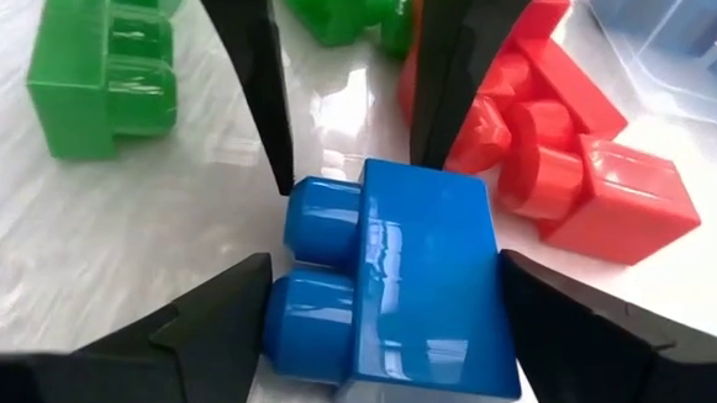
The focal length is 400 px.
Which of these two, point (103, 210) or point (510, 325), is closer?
point (510, 325)

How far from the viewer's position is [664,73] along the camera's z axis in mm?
226

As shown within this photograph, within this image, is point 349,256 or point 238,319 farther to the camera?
point 349,256

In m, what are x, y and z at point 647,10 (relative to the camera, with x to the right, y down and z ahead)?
(0.166, -0.110, 0.237)

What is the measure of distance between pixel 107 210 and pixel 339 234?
0.083 m

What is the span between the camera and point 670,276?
0.545 feet

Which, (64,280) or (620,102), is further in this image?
(620,102)

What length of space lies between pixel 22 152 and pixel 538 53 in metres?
0.204

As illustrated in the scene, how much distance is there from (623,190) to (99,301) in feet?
0.561

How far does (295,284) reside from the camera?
0.092 metres

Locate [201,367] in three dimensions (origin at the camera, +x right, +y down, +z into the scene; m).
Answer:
(-0.026, 0.028, 0.064)

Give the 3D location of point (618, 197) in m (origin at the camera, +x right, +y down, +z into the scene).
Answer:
(0.087, -0.001, 0.136)

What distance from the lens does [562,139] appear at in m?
0.154

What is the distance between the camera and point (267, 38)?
0.101 m

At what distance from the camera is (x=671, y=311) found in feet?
0.509

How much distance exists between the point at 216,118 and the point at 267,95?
67 millimetres

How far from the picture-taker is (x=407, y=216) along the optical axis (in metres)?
0.108

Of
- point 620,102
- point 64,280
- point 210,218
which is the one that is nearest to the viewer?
point 64,280

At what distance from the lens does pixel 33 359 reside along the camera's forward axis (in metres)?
0.034

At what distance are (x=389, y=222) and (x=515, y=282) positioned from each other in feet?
0.111

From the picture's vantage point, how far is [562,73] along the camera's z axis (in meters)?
0.172

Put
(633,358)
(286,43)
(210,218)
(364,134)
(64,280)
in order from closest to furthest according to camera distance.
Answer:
(633,358)
(64,280)
(210,218)
(364,134)
(286,43)

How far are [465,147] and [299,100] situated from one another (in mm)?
79
